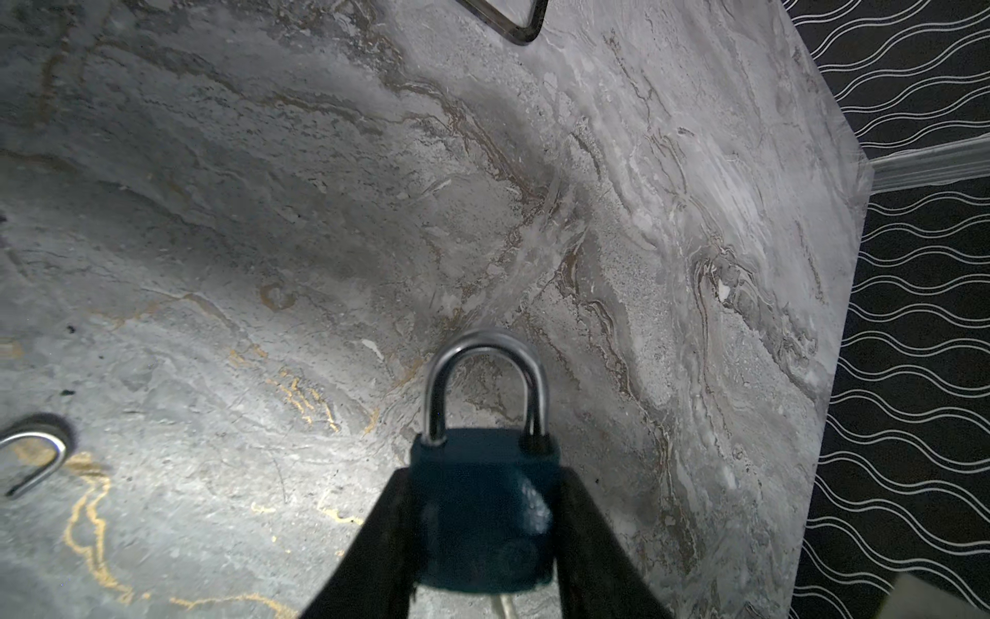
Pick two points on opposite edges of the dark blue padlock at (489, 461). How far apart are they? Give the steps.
Real size ≈ 3.6 cm
Opposite edges: (411, 461), (559, 461)
Apparent size = 559 − 411 = 148 px
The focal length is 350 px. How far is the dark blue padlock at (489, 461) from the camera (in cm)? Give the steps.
Depth = focal length × real size / apparent size = 350 × 3.6 / 148 = 8.5 cm
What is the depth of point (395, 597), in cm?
7.2
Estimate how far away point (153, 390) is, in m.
0.144
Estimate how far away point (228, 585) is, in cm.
15.8
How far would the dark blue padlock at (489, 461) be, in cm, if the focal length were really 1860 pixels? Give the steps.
Depth = focal length × real size / apparent size = 1860 × 3.6 / 148 = 45.2 cm
